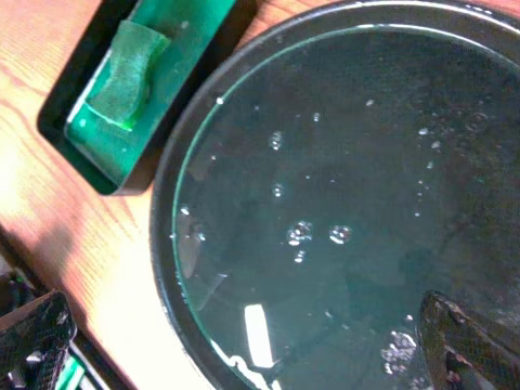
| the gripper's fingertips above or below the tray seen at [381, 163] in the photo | below |
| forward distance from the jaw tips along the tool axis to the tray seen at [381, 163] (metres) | 0.190 |
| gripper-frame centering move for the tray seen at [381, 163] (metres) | right: 0.112 / down: 0.022 |
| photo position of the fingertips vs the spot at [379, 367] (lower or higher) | higher |
